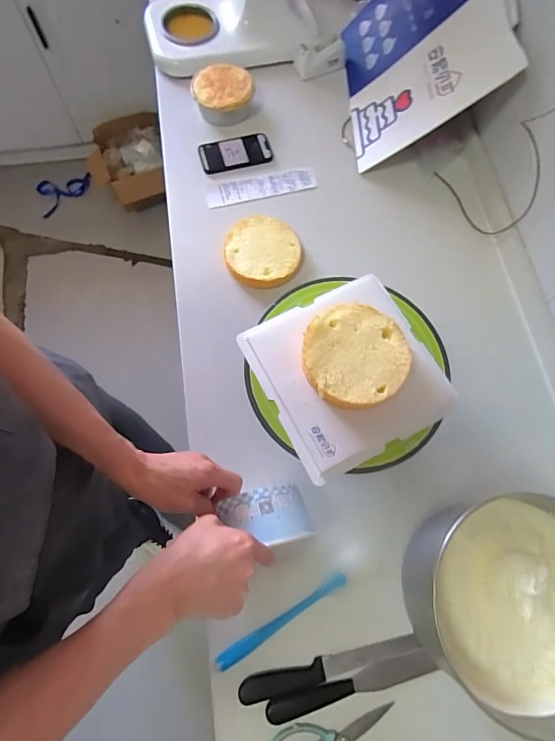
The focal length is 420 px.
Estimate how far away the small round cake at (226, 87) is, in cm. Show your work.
Opposite edges: (191, 87), (253, 87)
Real size across the line of sight ≈ 13.1 cm
Size in the image = 253 - 191 = 62 px
Depth = focal length × real size / size in the image = 420 × 13.1 / 62 = 88.7 cm
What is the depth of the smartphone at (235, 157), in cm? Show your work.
Opposite edges: (200, 161), (270, 146)
Real size across the line of sight ≈ 15.0 cm
Size in the image = √((270 - 200)² + (161 - 146)²) = 72 px
Depth = focal length × real size / size in the image = 420 × 15.0 / 72 = 87.5 cm
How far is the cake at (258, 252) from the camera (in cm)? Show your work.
Opposite edges: (223, 252), (302, 252)
Real size across the line of sight ≈ 15.1 cm
Size in the image = 302 - 223 = 79 px
Depth = focal length × real size / size in the image = 420 × 15.1 / 79 = 80.3 cm
